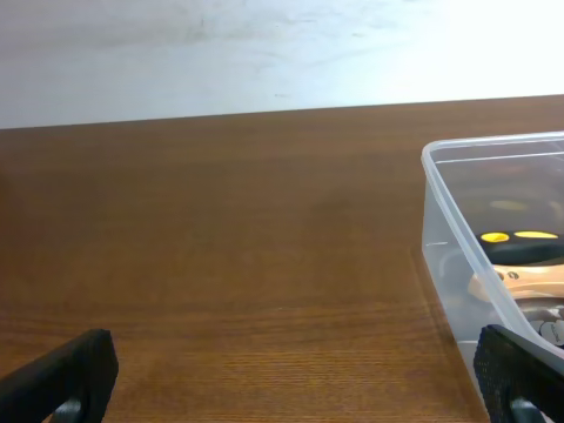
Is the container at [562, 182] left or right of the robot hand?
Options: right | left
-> right
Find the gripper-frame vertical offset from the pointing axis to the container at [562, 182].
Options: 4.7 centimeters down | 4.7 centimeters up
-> 4.7 centimeters down
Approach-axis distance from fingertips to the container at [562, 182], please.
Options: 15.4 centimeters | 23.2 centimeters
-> 23.2 centimeters
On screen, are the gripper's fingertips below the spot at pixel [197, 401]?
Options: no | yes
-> no
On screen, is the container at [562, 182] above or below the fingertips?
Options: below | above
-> above
